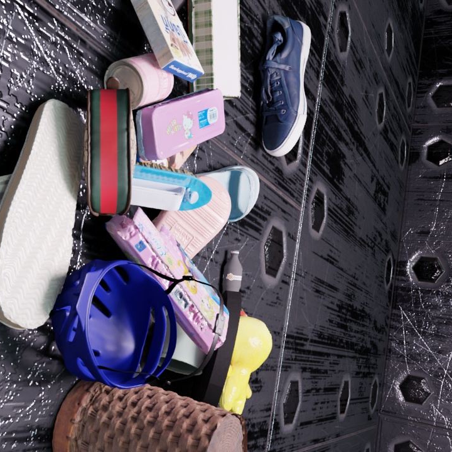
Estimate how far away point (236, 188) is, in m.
0.996
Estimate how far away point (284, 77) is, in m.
1.109
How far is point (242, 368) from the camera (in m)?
1.063
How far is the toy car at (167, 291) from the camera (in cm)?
91.0
